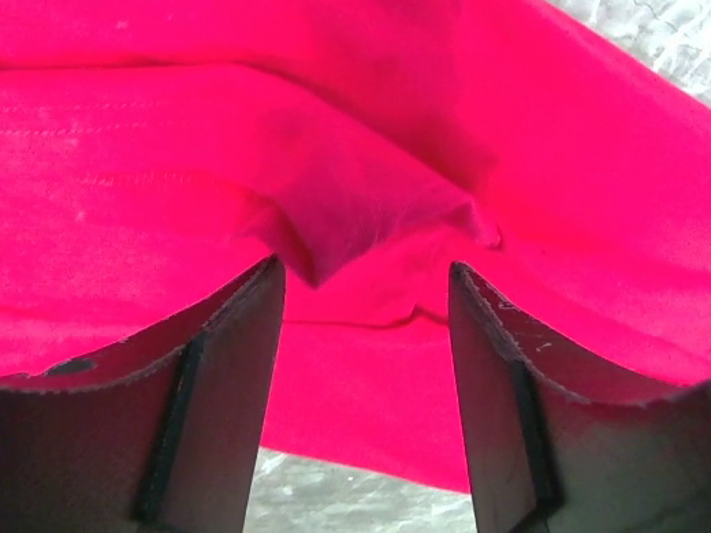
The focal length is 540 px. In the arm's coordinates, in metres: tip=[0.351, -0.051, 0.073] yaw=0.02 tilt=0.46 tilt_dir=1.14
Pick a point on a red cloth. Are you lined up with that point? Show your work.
Red cloth: at (216, 71)
Going straight down, the gripper lands at: (342, 195)
Offset right in the picture: about -0.039 m
Offset up in the picture: about 0.045 m
Picture right, in the arm's axes = (cos(yaw), sin(yaw)) = (cos(0.02), sin(0.02)) = (1.000, 0.020)
Picture up, in the arm's axes = (-sin(yaw), cos(yaw)) = (-0.020, 1.000)
Move = offset right * picture right + offset up * picture up = -0.039 * (1.000, 0.020) + 0.045 * (-0.020, 1.000) = (-0.040, 0.044) m
Target = tip + move = (0.351, -0.051) + (-0.040, 0.044) = (0.311, -0.007) m
Distance to move = sqrt((-0.040)^2 + 0.044^2) = 0.059 m
Lined up (within 0.02 m)? 0.059 >= 0.02, so no
